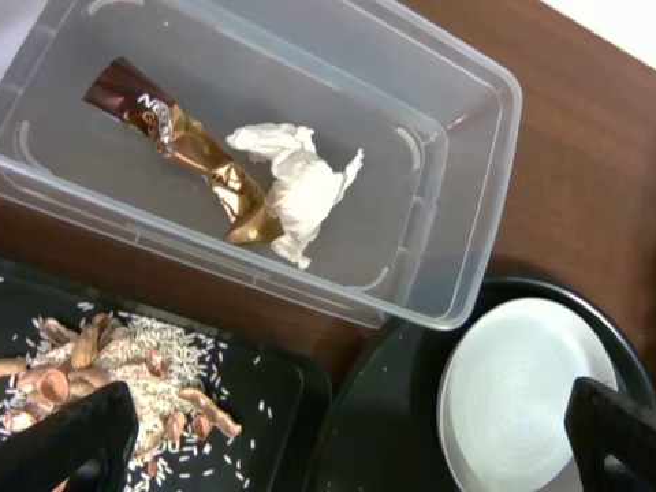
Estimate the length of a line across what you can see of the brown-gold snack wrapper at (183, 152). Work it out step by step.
True size ≈ 14.5 cm
Endpoints: (102, 72), (271, 239)
Size in the image = √((271 − 102)² + (239 − 72)²) = 238 px
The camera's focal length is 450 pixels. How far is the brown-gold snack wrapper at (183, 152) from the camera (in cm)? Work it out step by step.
Distance from the camera = focal length × true size ÷ size in the image = 450 × 14.5 ÷ 238 = 27.4 cm
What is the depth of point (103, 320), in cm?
28.7
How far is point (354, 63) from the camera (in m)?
0.352
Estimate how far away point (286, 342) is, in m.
0.332
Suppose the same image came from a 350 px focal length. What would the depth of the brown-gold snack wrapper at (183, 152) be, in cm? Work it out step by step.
Distance from the camera = focal length × true size ÷ size in the image = 350 × 14.5 ÷ 238 = 21.3 cm
